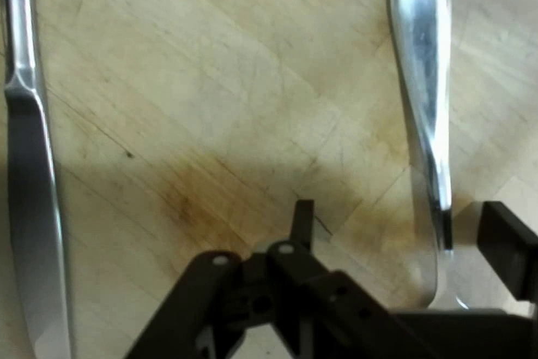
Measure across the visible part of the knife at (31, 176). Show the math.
Physical size ≈ 2.1 cm
Edges: (7, 179), (55, 174)
Apparent size = √((55 - 7)² + (179 - 174)²) = 48 px
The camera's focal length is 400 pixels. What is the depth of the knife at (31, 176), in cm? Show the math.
Distance = focal length · physical size / apparent size = 400 · 2.1 / 48 = 17.5 cm
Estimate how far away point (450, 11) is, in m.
0.153
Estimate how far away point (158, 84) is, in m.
0.163
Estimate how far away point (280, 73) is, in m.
0.160
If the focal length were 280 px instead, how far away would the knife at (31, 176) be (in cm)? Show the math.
Distance = focal length · physical size / apparent size = 280 · 2.1 / 48 = 12.2 cm
